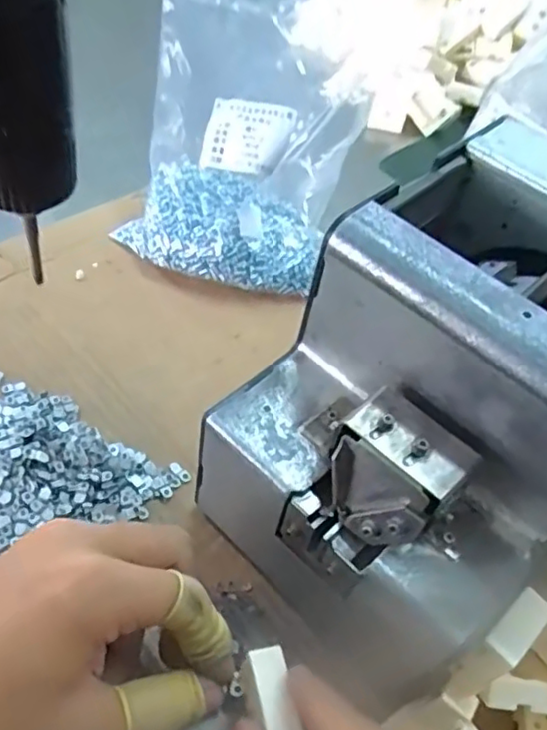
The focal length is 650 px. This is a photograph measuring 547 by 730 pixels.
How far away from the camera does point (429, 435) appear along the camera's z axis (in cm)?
22.8

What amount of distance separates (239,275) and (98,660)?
0.248 meters

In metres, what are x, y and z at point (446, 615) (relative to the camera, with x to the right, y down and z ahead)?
(0.058, 0.084, 0.216)

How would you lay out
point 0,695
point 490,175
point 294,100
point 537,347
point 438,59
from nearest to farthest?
point 0,695 < point 537,347 < point 490,175 < point 294,100 < point 438,59

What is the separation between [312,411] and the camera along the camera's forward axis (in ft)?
0.851

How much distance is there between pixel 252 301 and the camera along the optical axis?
40.2 centimetres

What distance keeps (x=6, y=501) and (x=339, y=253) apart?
186mm

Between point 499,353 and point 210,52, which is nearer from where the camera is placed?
point 499,353

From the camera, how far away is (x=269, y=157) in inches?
14.98

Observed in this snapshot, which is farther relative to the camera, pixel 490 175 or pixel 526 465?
pixel 490 175

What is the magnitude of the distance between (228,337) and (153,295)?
5.7 centimetres

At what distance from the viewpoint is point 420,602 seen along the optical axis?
217 millimetres

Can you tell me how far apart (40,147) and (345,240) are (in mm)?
105

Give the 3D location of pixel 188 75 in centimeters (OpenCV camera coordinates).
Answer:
(-5.1, -16.8, 39.1)

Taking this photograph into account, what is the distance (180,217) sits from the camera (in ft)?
1.295

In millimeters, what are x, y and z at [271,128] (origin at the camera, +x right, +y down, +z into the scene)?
(-2, -133, 378)

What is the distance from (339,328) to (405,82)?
36.3 cm

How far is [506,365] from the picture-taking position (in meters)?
0.209

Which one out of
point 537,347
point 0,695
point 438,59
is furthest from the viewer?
point 438,59

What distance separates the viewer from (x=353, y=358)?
0.850 ft

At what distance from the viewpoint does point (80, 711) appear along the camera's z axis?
0.628 ft

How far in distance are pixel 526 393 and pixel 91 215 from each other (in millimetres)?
322

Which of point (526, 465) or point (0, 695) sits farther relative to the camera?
point (526, 465)
